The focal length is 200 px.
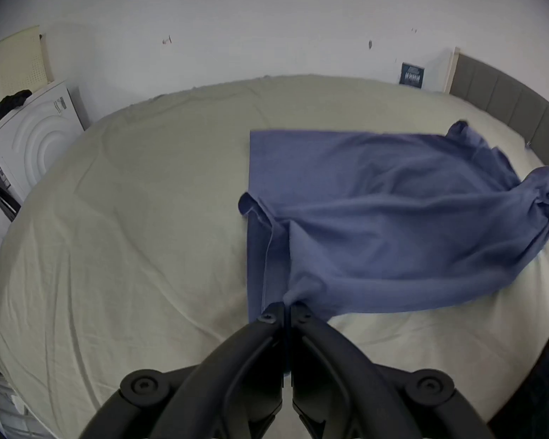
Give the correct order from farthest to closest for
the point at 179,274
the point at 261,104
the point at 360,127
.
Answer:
the point at 261,104, the point at 360,127, the point at 179,274

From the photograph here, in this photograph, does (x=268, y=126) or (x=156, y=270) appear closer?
(x=156, y=270)

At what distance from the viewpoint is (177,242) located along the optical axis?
200 millimetres

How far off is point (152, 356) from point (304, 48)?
1.124 meters

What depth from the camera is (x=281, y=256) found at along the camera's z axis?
182mm

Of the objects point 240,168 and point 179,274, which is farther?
point 240,168

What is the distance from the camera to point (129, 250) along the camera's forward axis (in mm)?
196

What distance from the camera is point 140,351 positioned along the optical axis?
0.421ft

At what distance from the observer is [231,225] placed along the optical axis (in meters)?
0.210

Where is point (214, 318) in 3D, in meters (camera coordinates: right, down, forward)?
(-0.051, 0.083, 0.151)

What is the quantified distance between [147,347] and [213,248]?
11.7 cm

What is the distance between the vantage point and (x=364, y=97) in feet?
1.631

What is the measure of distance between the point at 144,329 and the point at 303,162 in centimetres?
27.0

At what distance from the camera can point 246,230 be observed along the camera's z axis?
0.205 m

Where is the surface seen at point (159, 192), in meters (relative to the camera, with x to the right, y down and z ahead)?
(-0.164, -0.038, 0.254)

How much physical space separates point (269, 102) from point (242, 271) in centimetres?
44.9

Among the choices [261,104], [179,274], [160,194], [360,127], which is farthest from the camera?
[261,104]

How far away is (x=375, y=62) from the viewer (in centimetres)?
75.2

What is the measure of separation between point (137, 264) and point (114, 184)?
0.197 meters

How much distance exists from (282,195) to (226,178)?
81 millimetres

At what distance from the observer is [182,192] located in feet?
0.819

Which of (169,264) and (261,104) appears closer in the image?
(169,264)

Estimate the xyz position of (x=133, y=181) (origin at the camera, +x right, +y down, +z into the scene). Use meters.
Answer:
(-0.233, -0.062, 0.278)
